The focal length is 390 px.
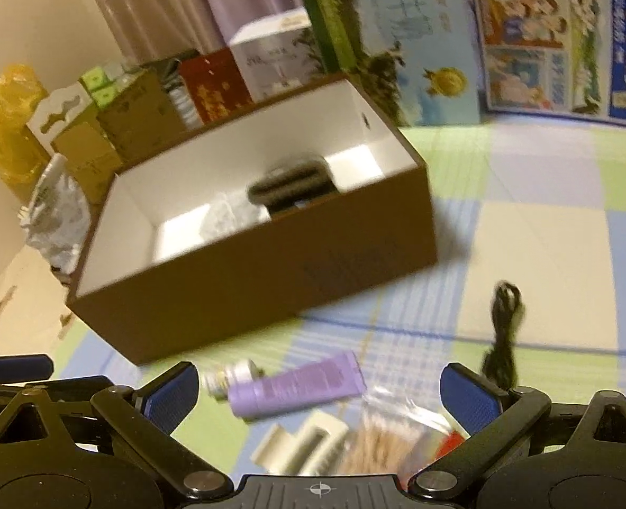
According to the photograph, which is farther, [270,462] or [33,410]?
[270,462]

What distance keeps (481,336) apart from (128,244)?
1.390 feet

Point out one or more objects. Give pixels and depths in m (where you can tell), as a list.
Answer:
- purple tube (299, 384): 0.308 m
- small white bottle (236, 376): 0.326 m
- brown box (267, 270): 0.332 m
- coiled black cable (504, 329)

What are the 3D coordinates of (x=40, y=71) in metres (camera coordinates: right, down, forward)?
(-1.242, -0.848, 1.350)

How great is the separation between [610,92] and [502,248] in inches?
12.18

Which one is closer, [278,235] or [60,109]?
[278,235]

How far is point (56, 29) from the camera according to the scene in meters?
1.359

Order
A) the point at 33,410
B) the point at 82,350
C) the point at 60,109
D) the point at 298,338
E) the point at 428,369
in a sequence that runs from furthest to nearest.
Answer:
the point at 60,109 > the point at 82,350 > the point at 298,338 > the point at 428,369 > the point at 33,410

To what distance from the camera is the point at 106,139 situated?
107.1cm

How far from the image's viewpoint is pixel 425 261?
0.364 meters

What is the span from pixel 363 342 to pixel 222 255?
142 millimetres

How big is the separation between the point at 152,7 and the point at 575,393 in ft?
6.520

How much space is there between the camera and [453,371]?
0.381ft

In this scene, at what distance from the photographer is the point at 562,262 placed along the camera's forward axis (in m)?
0.323

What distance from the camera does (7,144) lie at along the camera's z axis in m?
1.156

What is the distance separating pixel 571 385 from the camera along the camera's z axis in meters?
0.248

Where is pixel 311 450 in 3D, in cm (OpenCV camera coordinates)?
(-0.1, 14.1, 26.2)

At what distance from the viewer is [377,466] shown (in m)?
0.242
